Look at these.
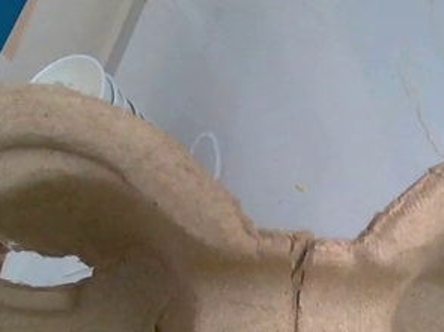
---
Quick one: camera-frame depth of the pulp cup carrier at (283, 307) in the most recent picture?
It's 8.2 cm away.

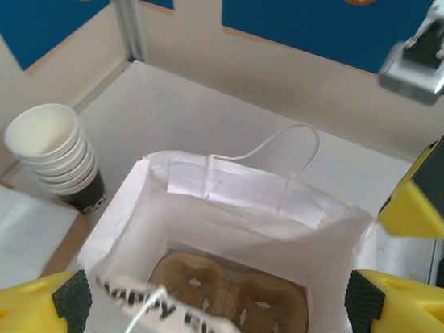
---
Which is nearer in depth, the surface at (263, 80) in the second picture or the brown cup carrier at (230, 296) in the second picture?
The brown cup carrier at (230, 296) in the second picture is nearer the lens.

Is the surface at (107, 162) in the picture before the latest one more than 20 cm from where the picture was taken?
No.

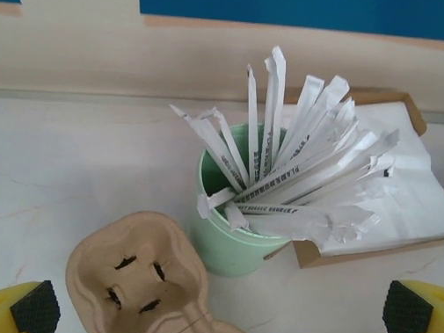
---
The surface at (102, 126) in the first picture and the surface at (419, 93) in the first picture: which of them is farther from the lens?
The surface at (419, 93) in the first picture is further away.

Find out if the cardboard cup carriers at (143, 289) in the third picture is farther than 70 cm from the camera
No.

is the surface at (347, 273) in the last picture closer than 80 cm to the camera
Yes.

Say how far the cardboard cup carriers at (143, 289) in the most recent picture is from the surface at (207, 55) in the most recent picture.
Approximately 29.1 cm.

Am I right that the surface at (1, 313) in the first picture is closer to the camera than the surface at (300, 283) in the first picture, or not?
No.

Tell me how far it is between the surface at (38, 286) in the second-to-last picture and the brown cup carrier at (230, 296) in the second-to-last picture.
roughly 39.2 cm

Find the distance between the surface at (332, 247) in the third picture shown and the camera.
Roughly 37.2 cm from the viewpoint.

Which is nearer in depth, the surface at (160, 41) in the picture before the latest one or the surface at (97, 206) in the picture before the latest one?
the surface at (97, 206) in the picture before the latest one

